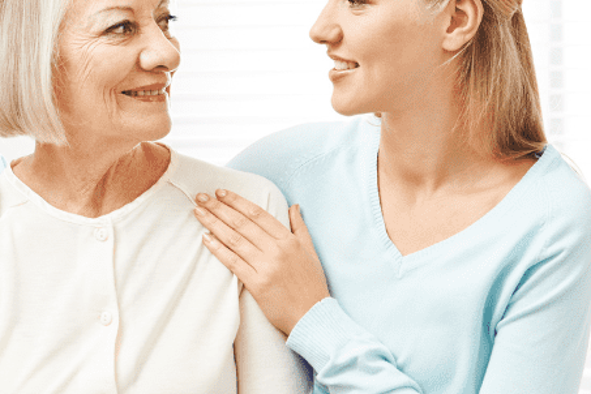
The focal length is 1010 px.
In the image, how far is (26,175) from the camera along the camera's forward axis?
1216 mm

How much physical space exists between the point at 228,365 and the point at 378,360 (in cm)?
17

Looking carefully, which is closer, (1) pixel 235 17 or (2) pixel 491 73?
(2) pixel 491 73

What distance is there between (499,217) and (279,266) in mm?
282

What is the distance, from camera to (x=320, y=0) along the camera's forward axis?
313 cm

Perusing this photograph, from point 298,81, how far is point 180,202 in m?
1.94

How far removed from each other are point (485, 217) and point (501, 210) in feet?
0.07

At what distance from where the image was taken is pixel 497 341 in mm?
1177

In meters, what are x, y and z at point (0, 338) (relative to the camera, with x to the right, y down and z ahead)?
(-0.32, 0.15, 1.10)

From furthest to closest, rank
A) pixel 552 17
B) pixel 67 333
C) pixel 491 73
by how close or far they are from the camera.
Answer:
pixel 552 17 > pixel 491 73 > pixel 67 333

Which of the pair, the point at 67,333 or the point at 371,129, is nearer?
the point at 67,333

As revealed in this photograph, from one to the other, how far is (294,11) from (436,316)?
2053 mm

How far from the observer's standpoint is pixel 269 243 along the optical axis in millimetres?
1177

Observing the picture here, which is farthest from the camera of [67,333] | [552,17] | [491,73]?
[552,17]

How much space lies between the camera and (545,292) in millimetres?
1163

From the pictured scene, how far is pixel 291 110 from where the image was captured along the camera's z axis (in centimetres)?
314

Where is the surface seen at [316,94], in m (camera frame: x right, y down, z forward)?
(0.06, -0.32, 3.12)

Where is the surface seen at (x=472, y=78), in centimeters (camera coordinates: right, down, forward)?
(23, -15, 132)

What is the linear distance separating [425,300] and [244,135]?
200 centimetres

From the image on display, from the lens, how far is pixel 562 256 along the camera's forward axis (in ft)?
3.83

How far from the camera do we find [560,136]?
9.78 ft

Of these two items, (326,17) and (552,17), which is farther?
(552,17)

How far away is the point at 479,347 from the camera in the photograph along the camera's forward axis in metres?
1.21
